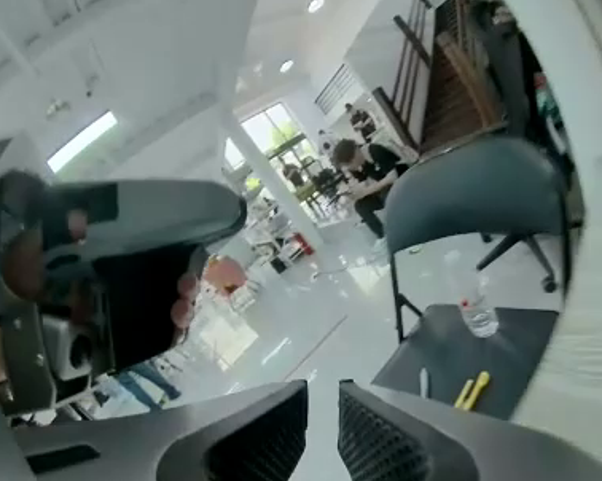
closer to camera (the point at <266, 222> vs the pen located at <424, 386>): the pen located at <424, 386>
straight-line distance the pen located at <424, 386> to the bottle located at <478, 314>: 0.20m
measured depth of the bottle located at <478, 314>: 0.40m
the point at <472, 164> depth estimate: 0.39m
